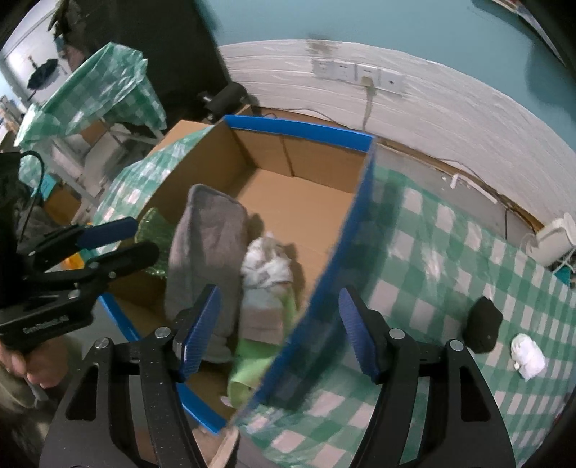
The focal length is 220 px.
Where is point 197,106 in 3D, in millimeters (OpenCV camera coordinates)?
(-387, -604, 889)

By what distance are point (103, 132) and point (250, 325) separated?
113.73 inches

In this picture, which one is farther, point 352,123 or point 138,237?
point 352,123

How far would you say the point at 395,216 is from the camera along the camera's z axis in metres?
0.259

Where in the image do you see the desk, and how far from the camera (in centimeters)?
[432, 252], 23.4 centimeters

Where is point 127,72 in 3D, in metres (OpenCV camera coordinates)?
(-0.442, -0.472, 0.405)

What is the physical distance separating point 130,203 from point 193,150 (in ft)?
0.904

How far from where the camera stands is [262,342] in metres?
0.216

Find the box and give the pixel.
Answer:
(299,130)

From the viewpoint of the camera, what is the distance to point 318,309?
0.236 meters

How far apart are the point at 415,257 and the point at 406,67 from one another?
24.73 inches

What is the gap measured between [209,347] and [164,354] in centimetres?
15.4

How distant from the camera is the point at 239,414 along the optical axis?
0.382 feet

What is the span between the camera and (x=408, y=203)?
0.260m

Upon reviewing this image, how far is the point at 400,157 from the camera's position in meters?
0.746

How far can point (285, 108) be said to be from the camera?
0.954 m

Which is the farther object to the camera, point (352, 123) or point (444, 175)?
point (352, 123)

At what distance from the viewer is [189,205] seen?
0.765 feet

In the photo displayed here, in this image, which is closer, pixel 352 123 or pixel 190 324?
pixel 190 324

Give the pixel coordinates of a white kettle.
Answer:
(556, 239)
